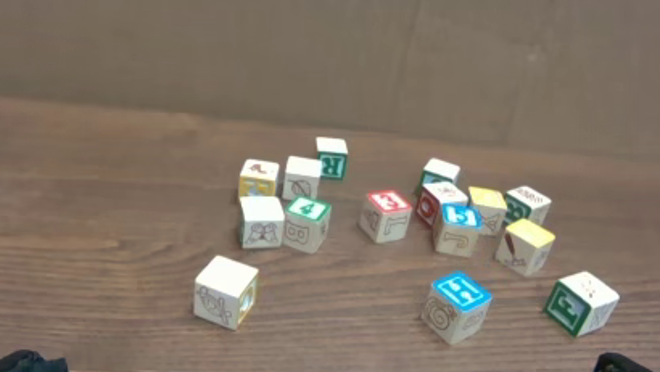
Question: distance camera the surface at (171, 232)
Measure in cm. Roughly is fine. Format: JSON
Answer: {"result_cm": 40}

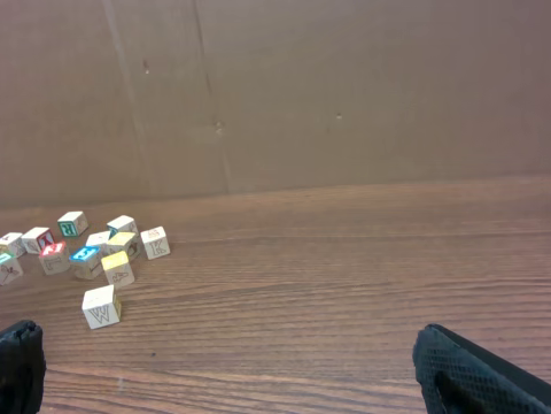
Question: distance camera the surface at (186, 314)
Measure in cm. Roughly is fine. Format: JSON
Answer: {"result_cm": 38}

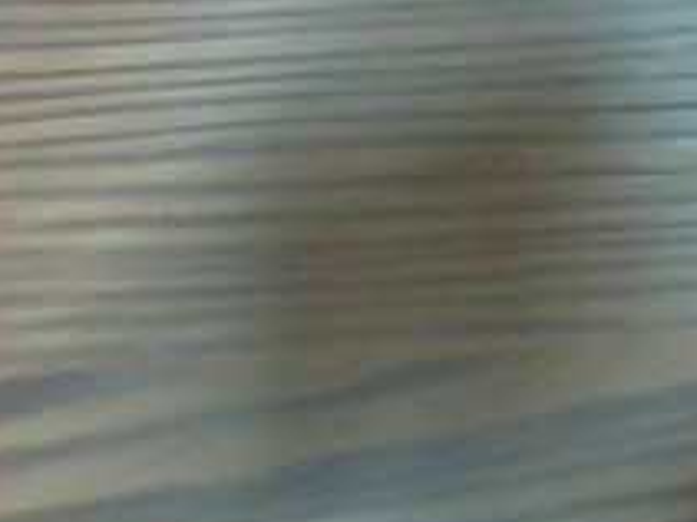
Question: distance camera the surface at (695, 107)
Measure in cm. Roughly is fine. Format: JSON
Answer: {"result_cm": 17}

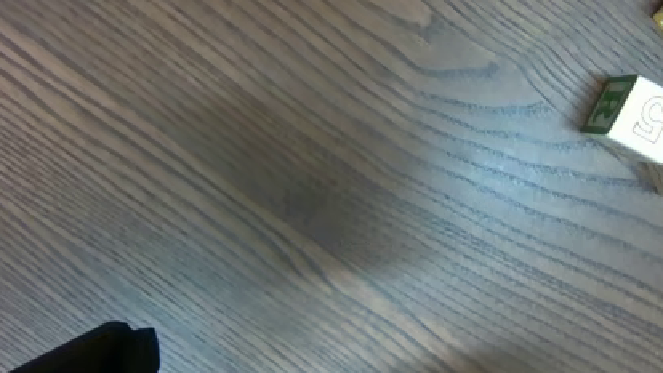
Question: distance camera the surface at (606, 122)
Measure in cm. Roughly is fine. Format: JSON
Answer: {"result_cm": 22}

